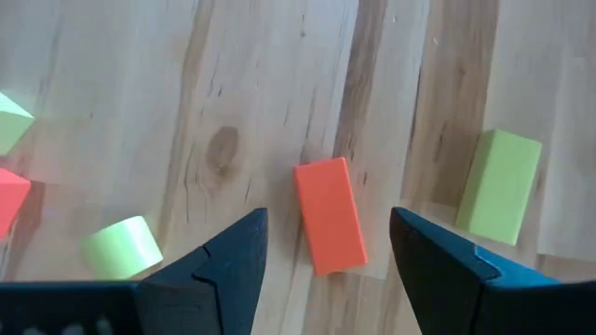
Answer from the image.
- In image coordinates where y increases downward, which object has the smaller y value: the green bar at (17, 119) or the red block at (330, 215)?
- The green bar.
- Suppose someone mistakenly exchanged the positions of the green bar and the red block at (330, 215). Would the red block at (330, 215) end up on the left or right of the green bar from this camera's view?
- Left.
- To line the red block at (330, 215) up vertically with the green block at (507, 153) in the picture, must the red block at (330, 215) slide to the right?
- Yes.
- In a vertically flipped version of this photo, is the green bar on the right or left?
- Left.
